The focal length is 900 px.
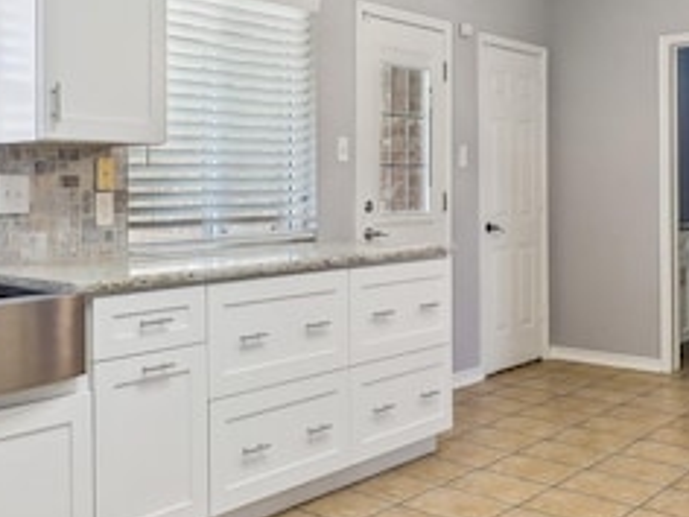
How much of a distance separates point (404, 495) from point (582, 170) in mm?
3277

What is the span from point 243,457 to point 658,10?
4.19 m

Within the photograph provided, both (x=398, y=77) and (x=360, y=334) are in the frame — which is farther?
(x=398, y=77)

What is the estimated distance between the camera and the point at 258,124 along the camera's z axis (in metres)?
3.98

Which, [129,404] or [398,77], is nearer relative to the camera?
[129,404]

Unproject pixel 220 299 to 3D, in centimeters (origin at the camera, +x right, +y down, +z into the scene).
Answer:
(-40, 13, 286)

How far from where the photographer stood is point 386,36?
468 centimetres

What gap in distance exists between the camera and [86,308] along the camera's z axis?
245 cm

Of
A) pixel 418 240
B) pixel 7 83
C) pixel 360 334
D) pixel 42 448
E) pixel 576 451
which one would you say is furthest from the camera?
pixel 418 240

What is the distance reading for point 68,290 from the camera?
238 cm

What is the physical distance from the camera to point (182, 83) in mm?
3619

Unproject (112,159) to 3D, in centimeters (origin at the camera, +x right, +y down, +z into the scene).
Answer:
(-86, -37, 324)

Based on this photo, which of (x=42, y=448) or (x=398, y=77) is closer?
(x=42, y=448)

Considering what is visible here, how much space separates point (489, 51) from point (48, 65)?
3.47 meters

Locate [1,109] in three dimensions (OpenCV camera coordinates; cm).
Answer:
(-111, -48, 277)

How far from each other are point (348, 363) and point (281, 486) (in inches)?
21.4

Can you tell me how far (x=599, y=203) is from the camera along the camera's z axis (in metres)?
6.11

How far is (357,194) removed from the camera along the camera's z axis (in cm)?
450

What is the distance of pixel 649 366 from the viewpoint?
19.6 ft

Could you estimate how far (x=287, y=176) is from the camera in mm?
4147

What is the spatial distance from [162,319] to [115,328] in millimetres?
173

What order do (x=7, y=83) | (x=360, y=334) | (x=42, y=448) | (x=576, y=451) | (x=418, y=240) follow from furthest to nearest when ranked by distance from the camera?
(x=418, y=240) → (x=576, y=451) → (x=360, y=334) → (x=7, y=83) → (x=42, y=448)

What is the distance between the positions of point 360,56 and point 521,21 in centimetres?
182
